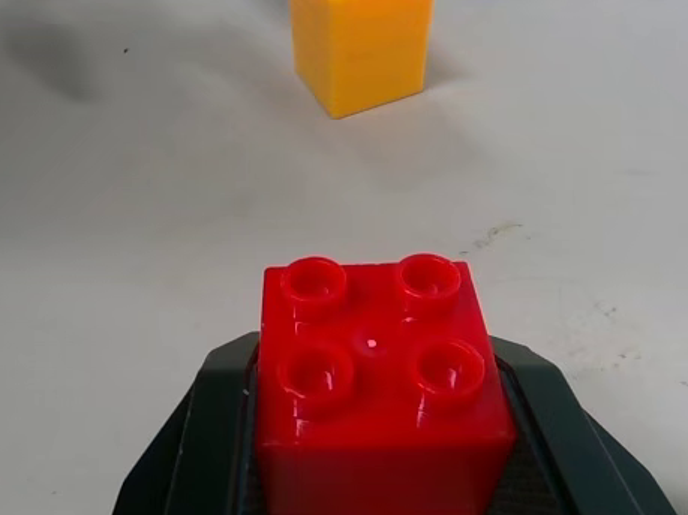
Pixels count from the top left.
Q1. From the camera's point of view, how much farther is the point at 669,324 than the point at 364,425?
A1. Around 6.5 cm.

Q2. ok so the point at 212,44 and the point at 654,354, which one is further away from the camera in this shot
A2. The point at 212,44.

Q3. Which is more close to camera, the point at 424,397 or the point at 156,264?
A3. The point at 424,397.

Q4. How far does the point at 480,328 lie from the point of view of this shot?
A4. Around 7.9 cm.

